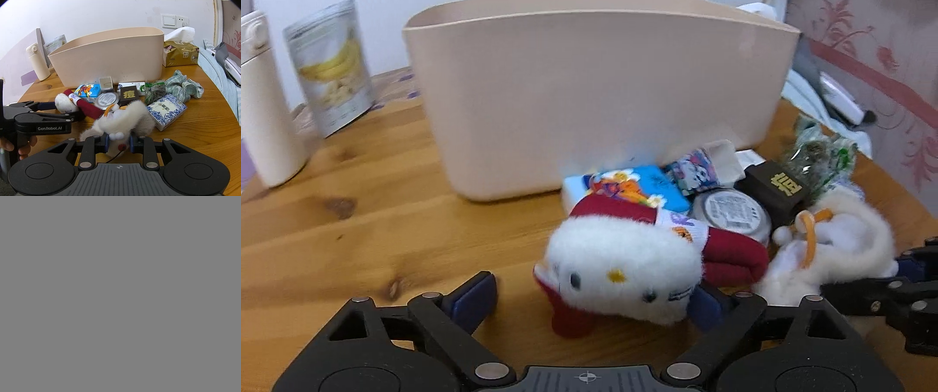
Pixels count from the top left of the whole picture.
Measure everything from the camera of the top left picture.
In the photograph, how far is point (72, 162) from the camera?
0.234 feet

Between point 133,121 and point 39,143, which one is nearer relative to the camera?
point 133,121

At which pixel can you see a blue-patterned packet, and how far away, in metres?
(167,109), 0.168 metres

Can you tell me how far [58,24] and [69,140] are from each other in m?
0.761

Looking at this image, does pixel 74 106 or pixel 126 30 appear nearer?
pixel 74 106

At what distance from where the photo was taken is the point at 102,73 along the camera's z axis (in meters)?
0.247

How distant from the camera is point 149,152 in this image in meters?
0.071

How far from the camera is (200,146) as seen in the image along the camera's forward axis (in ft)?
0.434

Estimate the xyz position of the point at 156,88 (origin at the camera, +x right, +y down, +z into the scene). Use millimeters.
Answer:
(63, -30, 186)

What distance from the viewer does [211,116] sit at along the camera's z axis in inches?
6.37

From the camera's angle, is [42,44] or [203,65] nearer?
[203,65]

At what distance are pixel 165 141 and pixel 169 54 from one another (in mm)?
280

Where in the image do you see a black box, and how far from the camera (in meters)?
(129,95), 0.212 meters

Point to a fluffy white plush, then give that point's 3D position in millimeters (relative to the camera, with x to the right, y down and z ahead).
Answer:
(124, 119), at (5, 14, 118)

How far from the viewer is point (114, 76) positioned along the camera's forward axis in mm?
251

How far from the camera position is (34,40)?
0.496 m

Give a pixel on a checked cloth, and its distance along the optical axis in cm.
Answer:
(183, 89), 17.6 cm

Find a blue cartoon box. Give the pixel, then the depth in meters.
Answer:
[88,90], 0.245 meters

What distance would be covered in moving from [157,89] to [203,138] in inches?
4.61

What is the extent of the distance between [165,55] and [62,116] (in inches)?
11.87

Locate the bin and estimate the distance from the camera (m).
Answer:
(108, 60), 0.221 m

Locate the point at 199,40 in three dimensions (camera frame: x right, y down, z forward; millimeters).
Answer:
(508, -420, 484)

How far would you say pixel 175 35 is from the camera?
269 millimetres
